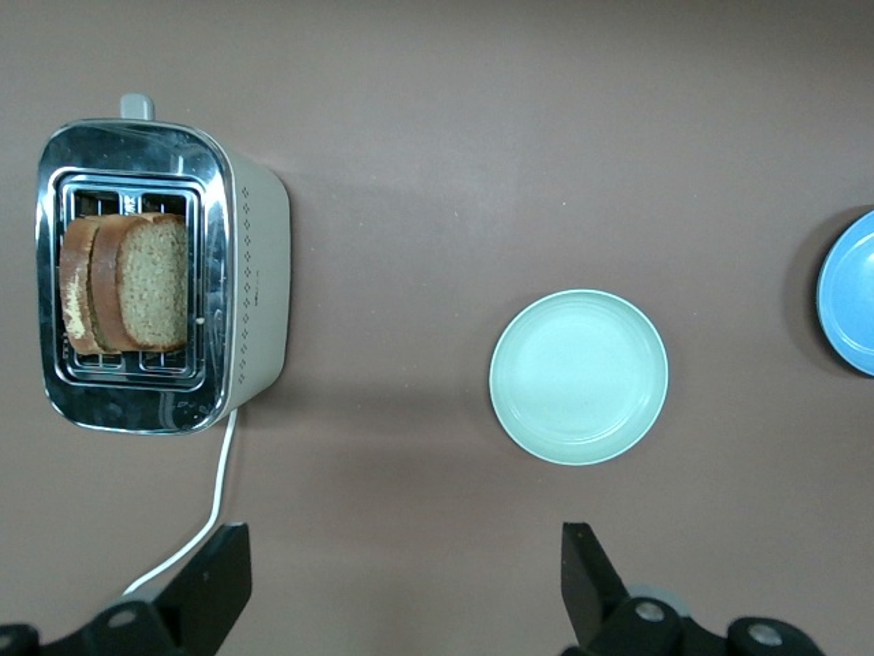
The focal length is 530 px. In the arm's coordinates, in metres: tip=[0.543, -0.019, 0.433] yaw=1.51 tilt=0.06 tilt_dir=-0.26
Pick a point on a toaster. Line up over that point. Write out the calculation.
Toaster: at (129, 164)
Where the gripper would land: (436, 332)
Error right in the picture: about -0.228 m
Error up in the picture: about 0.159 m
Picture right, in the arm's axes = (cos(yaw), sin(yaw)) = (cos(1.51), sin(1.51)) = (0.061, 0.998)
Picture up, in the arm's axes = (-sin(yaw), cos(yaw)) = (-0.998, 0.061)
Move = error right * picture right + error up * picture up = -0.228 * (0.061, 0.998) + 0.159 * (-0.998, 0.061) = (-0.173, -0.218) m
Goal = tip + move = (0.543, -0.019) + (-0.173, -0.218) = (0.370, -0.237) m
Length of the move = sqrt((-0.173)^2 + (-0.218)^2) = 0.278 m
Lined up already (within 0.02 m)? 0.278 >= 0.02, so no
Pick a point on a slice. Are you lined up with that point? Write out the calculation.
Slice: at (141, 249)
Where the gripper would land: (436, 332)
Error right in the picture: about -0.211 m
Error up in the picture: about 0.094 m
Picture right, in the arm's axes = (cos(yaw), sin(yaw)) = (cos(1.51), sin(1.51)) = (0.061, 0.998)
Picture up, in the arm's axes = (-sin(yaw), cos(yaw)) = (-0.998, 0.061)
Move = error right * picture right + error up * picture up = -0.211 * (0.061, 0.998) + 0.094 * (-0.998, 0.061) = (-0.107, -0.205) m
Goal = tip + move = (0.543, -0.019) + (-0.107, -0.205) = (0.436, -0.224) m
Length of the move = sqrt((-0.107)^2 + (-0.205)^2) = 0.231 m
Lined up (within 0.02 m)? 0.231 >= 0.02, so no
